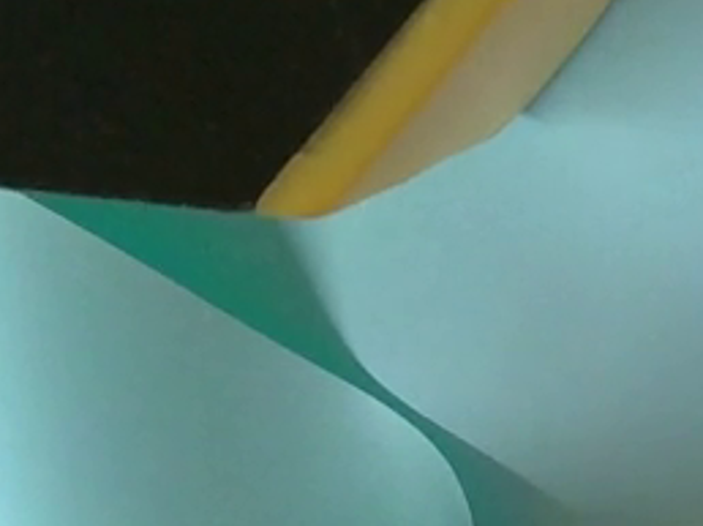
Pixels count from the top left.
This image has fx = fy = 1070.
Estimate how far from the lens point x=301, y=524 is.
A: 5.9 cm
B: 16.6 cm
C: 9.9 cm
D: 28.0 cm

C

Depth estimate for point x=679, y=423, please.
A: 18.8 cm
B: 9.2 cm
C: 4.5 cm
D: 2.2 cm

B

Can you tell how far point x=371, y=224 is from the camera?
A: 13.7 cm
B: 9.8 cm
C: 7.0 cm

B

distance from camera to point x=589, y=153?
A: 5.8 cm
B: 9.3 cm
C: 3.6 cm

B

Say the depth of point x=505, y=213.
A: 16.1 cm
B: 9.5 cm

B

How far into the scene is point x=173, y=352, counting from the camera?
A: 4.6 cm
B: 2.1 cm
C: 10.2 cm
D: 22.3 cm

C

